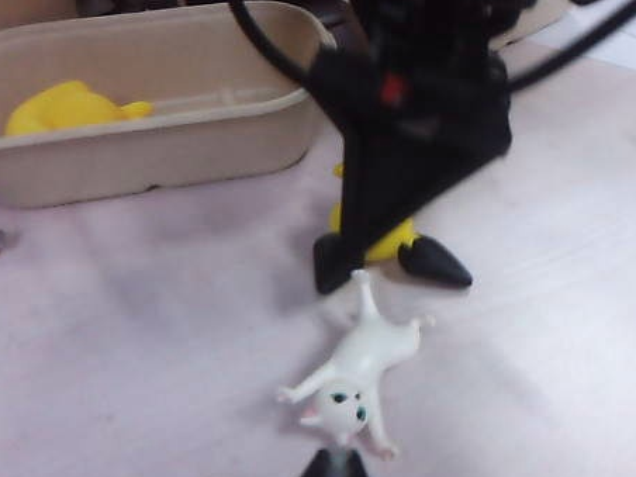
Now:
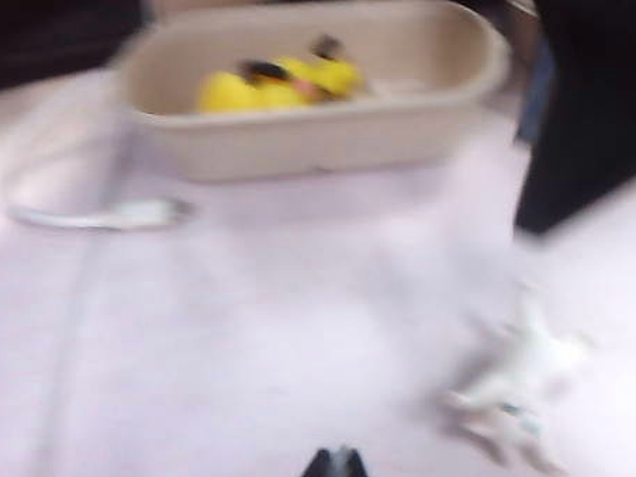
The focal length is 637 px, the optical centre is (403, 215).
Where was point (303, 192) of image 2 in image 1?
[139, 208]
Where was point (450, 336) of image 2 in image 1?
[291, 336]
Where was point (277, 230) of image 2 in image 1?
[110, 250]
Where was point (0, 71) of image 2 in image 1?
out of view
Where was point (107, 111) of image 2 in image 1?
out of view
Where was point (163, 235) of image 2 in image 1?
out of view
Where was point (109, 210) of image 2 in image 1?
out of view
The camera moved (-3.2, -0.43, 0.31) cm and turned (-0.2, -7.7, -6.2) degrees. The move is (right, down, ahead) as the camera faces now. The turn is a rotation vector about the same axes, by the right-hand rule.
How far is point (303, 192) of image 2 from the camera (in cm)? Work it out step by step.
Same point in image 1: (139, 208)
Lens distortion: small
Corrected for the turn = (139, 208) rotated by (0.2, 7.7, 6.2) degrees = (237, 183)
Shift in x = 237 - 303 = -66 px
Pixels from centre = 237 - 403 = -166 px
Depth = (focal length * move right - pixels from centre * move ahead) / shift = (637 * (-3.2) - (-166) * 0.31) / (-66) = (-2038.4 - (-51.46)) / (-66) = -1986.94 / (-66) = 30.1 cm
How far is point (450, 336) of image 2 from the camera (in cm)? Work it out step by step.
Same point in image 1: (291, 336)
Lens distortion: small
Corrected for the turn = (291, 336) rotated by (0.2, 7.7, 6.2) degrees = (366, 324)
Shift in x = 366 - 450 = -84 px
Pixels from centre = 366 - 403 = -37 px
Depth = (focal length * move right - pixels from centre * move ahead) / shift = (637 * (-3.2) - (-37) * 0.31) / (-84) = (-2038.4 - (-11.47)) / (-84) = -2026.93 / (-84) = 24.1 cm
